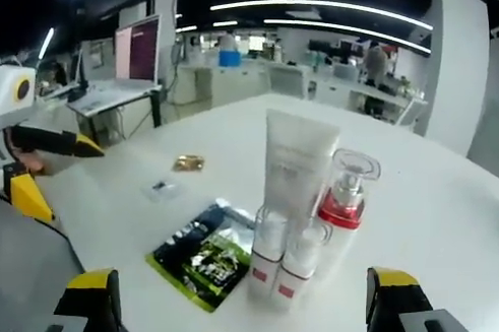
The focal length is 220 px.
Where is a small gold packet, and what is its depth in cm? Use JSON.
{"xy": [189, 163], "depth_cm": 46.3}
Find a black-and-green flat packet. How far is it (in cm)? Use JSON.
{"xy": [210, 253], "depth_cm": 26.7}
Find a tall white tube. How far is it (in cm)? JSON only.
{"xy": [297, 172], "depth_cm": 16.6}
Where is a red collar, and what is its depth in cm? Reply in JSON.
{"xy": [346, 199], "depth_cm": 14.9}
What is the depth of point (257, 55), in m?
4.49
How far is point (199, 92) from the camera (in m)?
3.54
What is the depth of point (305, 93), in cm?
187.0
